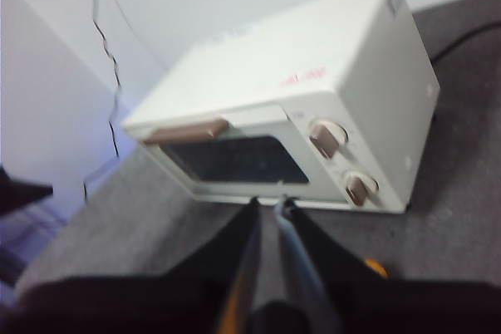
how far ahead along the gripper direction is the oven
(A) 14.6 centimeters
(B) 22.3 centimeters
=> (B) 22.3 centimeters
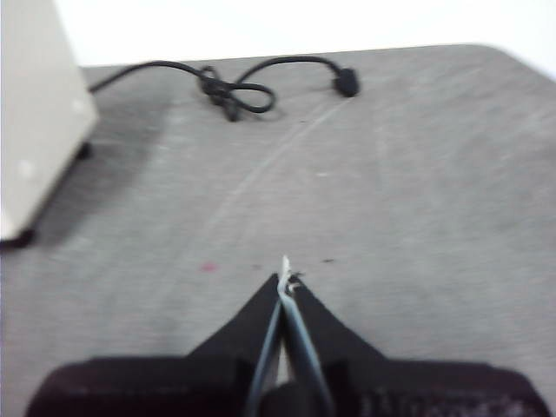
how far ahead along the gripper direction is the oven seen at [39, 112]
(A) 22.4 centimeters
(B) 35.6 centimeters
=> (A) 22.4 centimeters
